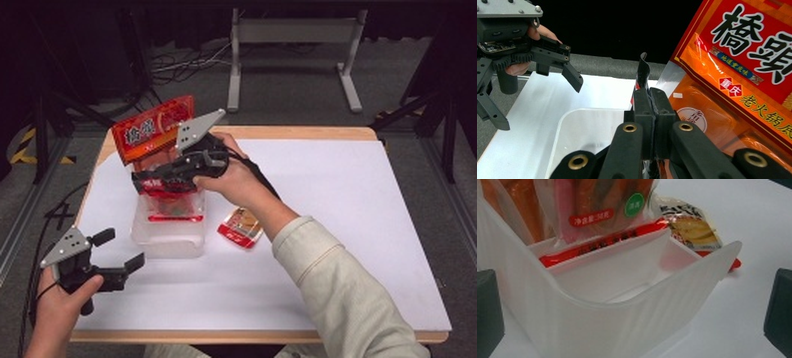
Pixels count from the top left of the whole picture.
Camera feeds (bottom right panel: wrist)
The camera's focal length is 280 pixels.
What's the depth of the packet at (693, 229) in this frame? Report lengths in mm. 346
What's the depth of the bin at (599, 327) in this frame? Report lengths in mm. 124
What's the depth of the spot at pixel (742, 255) in this frame? Report lengths in mm. 356
